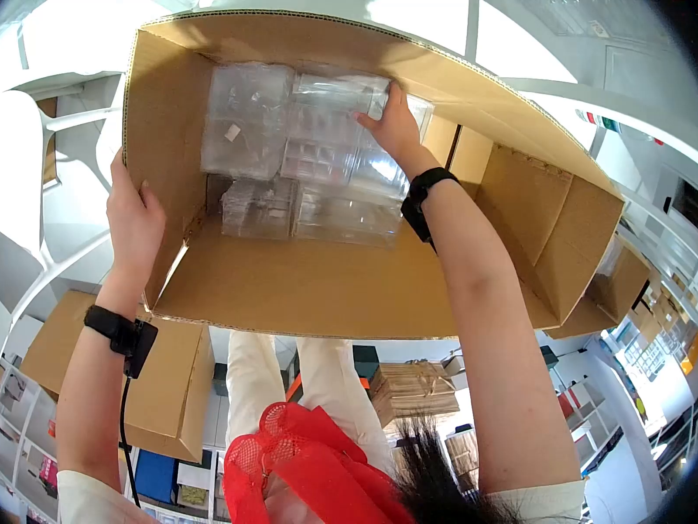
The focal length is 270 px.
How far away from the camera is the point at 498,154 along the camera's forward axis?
740 mm

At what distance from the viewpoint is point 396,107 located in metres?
0.360

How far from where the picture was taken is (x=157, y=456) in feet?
2.159

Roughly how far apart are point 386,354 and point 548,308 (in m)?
0.881

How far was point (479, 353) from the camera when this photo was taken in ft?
0.626

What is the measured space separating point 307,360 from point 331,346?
0.064 m

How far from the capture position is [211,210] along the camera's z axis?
512 mm

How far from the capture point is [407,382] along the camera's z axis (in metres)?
1.166

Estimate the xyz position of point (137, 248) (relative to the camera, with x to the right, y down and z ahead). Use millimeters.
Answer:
(-203, -14, 200)

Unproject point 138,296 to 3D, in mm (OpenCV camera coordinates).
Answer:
(-209, 35, 206)

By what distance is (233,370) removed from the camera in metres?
0.563

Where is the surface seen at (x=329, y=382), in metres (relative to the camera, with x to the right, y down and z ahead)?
(-0.032, 0.216, 0.445)

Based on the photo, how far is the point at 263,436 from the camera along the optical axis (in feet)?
1.249

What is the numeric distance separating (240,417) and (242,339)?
0.250m

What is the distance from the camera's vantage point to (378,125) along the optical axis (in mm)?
364
